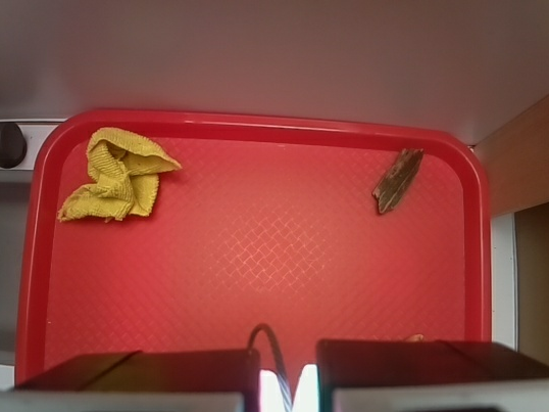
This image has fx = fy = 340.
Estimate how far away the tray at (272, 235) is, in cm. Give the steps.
Real span ≈ 42.0 cm
Edge pixels: (25, 245), (490, 254)
Span in pixels = √((490 − 25)² + (254 − 245)²) = 465 px
Depth = focal length × real span ÷ span in pixels = 340 × 42.0 ÷ 465 = 30.7 cm
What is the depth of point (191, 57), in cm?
23.7
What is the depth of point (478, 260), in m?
0.309
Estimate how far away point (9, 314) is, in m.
0.293
